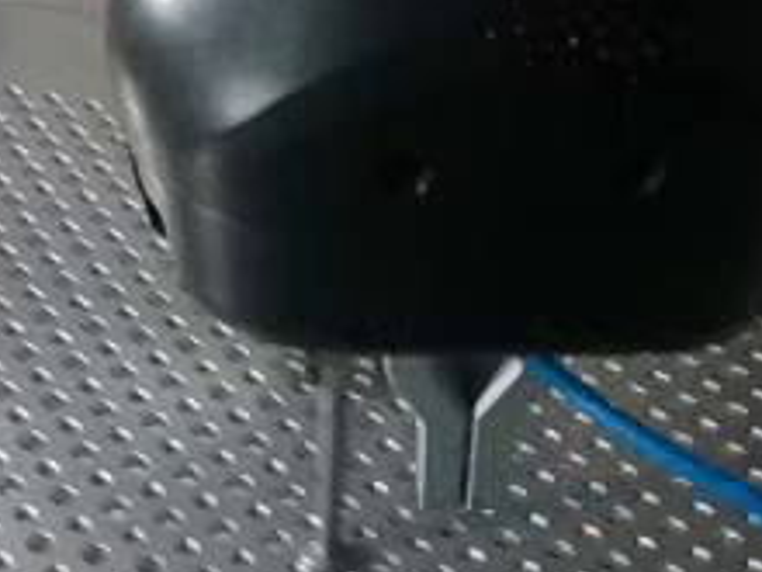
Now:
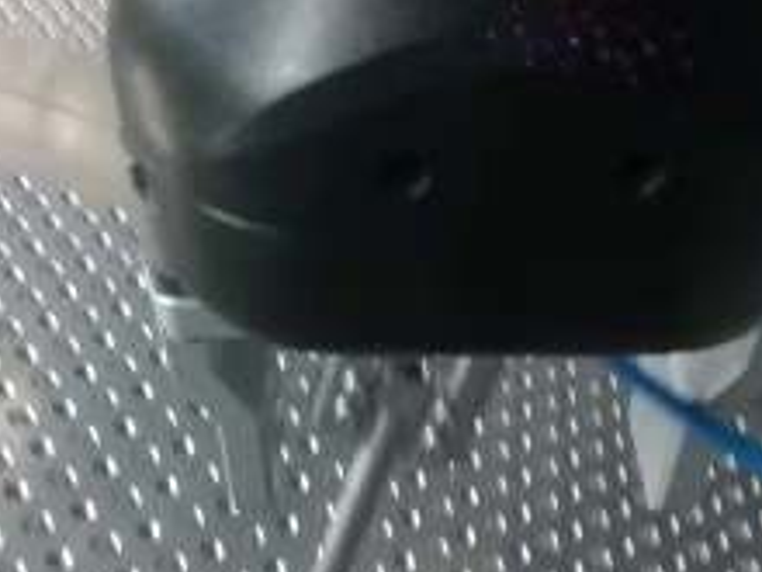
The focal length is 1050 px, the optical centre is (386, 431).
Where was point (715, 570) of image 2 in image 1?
[743, 390]
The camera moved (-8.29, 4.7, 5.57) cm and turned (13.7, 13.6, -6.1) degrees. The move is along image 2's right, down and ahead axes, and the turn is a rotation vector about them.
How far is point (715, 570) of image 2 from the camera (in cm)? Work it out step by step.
Same point in image 1: (743, 390)
Lens distortion: small
Corrected for the turn = (743, 390) rotated by (-13.7, -13.6, 6.1) degrees = (474, 665)
Parallax in x = 474 − 715 = -241 px
Pixels from centre = 474 − 386 = 88 px
Depth = (focal length × move right − pixels from centre × move ahead) / parallax = (1050 × (-8.29) − 88 × 5.57) / (-241) = (-8704.5 − 490.16) / (-241) = -9194.66 / (-241) = 38.2 cm
